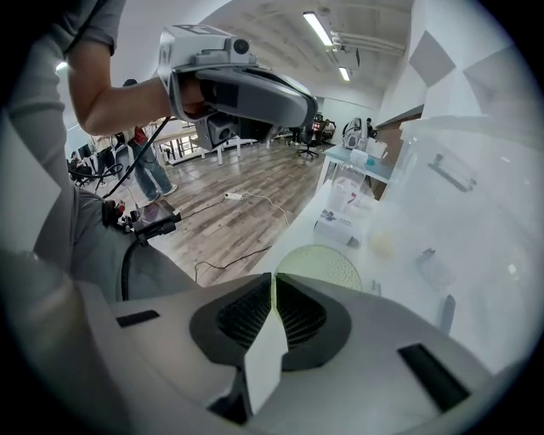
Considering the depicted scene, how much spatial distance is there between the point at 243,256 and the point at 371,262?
98.4cm

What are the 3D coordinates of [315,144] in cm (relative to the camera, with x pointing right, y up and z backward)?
(102.6, 181.1, -293.0)

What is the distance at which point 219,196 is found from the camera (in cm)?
162.5

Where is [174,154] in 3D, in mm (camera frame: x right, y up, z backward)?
(-2289, 1403, -2335)

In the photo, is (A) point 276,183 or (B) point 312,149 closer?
(A) point 276,183

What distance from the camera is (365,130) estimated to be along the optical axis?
1.123m

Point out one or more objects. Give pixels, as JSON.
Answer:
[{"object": "basket", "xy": [321, 265]}]

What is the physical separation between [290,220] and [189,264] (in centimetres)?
109.0

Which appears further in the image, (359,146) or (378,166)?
(359,146)

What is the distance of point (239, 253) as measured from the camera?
1.079 m

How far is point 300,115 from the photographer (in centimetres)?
7.7

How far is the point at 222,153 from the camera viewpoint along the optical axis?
9.640ft

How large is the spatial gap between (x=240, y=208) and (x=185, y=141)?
252.5 cm

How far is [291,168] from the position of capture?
8.243 ft

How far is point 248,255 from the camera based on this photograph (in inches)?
42.34

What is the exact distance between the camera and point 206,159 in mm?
2613

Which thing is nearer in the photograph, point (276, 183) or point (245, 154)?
point (276, 183)

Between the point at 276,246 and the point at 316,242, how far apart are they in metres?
0.095
